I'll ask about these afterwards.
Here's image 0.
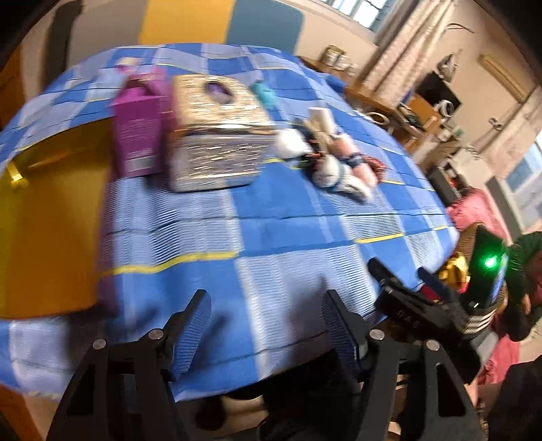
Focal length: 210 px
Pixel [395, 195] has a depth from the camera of 17 inches.
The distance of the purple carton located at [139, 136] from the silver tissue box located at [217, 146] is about 4 inches.
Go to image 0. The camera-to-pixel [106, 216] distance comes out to 8 inches.
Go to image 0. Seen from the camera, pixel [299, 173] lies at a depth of 13 inches.
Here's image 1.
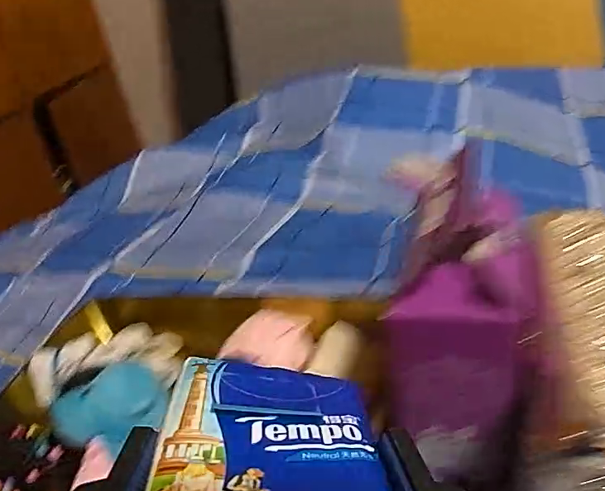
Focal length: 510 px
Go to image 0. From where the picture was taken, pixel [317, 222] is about 12 inches away.
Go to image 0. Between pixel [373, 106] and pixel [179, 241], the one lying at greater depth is pixel [373, 106].
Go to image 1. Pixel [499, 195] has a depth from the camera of 10 inches.
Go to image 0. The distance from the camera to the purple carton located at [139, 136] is 7 inches.
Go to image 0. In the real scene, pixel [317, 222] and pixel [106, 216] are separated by 11 inches, point to point.
